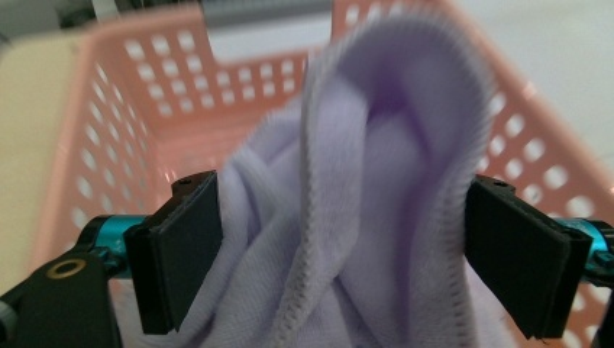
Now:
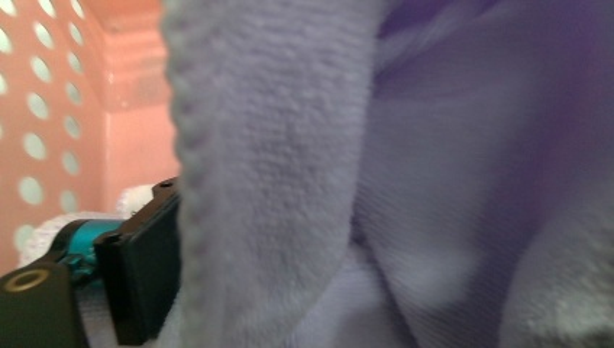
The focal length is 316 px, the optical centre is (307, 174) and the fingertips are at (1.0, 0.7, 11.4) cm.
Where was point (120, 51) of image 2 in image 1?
[166, 152]
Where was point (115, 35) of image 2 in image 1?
[163, 142]
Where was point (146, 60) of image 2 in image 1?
[184, 159]
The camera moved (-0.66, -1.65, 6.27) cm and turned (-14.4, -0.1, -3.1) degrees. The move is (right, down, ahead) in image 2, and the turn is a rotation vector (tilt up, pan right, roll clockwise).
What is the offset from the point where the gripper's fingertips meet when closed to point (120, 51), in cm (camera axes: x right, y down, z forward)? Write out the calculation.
In image 1: (166, 152)
Lens distortion: small
Corrected for the turn = (166, 152) rotated by (14.4, 0.1, 3.1) degrees = (163, 61)
Disparity in x = 163 − 120 = 43 px
Pixels from centre = 163 − 307 = -144 px
Depth = (focal length × move right − pixels from centre × move ahead) ÷ disparity = (316 × (-0.66) − (-144) × 6.27) ÷ 43 = (-208.56 − (-902.88)) ÷ 43 = 694.32 ÷ 43 = 16.1 cm
Right of the camera = (x − centre x) × depth ÷ focal length = (120 − 307) × 16.1 ÷ 316 = -9.5 cm
Down from the camera = (y − centre y) × depth ÷ focal length = (51 − 174) × 16.1 ÷ 316 = -6.3 cm
From the fingertips = (right, down, depth) − fingertips = (-9.5, -6.3, 16.1) − (1.0, 0.7, 11.4) = (-10.5, -7.0, 4.7) cm
Between the fingers? no
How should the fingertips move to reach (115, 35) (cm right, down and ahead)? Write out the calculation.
In image 1: (163, 142)
Lens distortion: small
Corrected for the turn = (163, 142) rotated by (14.4, 0.1, 3.1) degrees = (159, 49)
Disparity in x = 159 − 115 = 44 px
Pixels from centre = 159 − 307 = -148 px
Depth = (focal length × move right − pixels from centre × move ahead) ÷ disparity = (316 × (-0.66) − (-148) × 6.27) ÷ 44 = (-208.56 − (-927.96)) ÷ 44 = 719.4 ÷ 44 = 16.3 cm
Right of the camera ≈ -10.1 cm
Down from the camera ≈ -7.2 cm
From the fingertips = (right, down, depth) − fingertips = (-10.1, -7.2, 16.3) − (1.0, 0.7, 11.4) = (-11.1, -7.9, 4.9) cm
Between the fingers? no
